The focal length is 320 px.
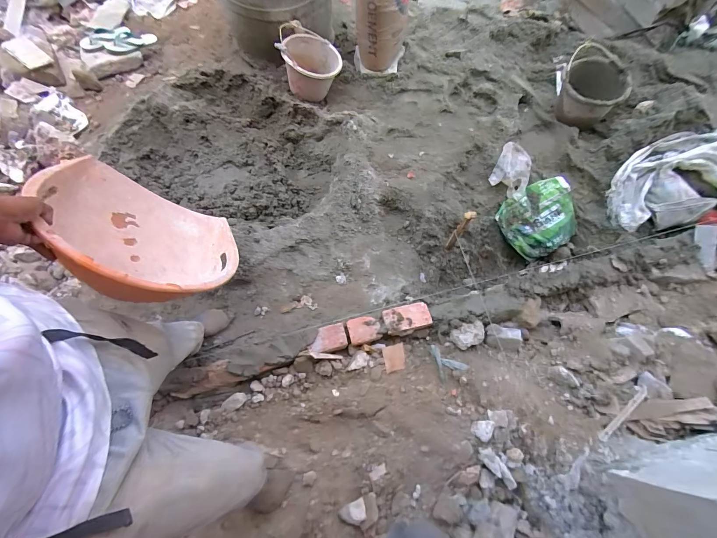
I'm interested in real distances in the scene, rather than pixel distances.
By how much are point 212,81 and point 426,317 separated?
5.058 ft

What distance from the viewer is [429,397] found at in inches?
41.30

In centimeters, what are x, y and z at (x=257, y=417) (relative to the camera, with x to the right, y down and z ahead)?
(-32.2, 47.6, 103.4)

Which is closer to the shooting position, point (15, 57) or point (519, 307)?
point (519, 307)

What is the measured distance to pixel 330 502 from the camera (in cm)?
93.6

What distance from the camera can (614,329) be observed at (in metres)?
1.15

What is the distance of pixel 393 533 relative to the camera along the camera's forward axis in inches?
35.49

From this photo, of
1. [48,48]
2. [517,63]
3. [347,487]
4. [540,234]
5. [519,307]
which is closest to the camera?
[347,487]

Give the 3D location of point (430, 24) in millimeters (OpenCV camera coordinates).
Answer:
(416, -1405, 1857)

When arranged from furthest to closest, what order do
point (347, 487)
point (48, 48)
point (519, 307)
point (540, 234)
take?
point (48, 48) → point (540, 234) → point (519, 307) → point (347, 487)

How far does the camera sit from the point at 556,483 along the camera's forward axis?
92.0 cm

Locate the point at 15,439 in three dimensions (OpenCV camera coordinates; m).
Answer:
(-0.284, 0.141, 0.267)

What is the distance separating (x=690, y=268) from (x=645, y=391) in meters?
0.58

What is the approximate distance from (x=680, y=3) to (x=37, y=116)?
3057 mm

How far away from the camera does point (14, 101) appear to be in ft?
5.15

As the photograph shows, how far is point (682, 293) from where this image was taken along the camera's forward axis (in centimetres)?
120.7

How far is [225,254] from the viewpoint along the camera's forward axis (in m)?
0.92

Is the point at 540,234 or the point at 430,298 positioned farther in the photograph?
the point at 540,234

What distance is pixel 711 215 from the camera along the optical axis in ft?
4.25

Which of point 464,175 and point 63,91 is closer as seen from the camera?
point 464,175

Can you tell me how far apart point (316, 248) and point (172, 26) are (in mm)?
1915

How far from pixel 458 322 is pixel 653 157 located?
108.8cm

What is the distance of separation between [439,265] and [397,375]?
49.8 cm
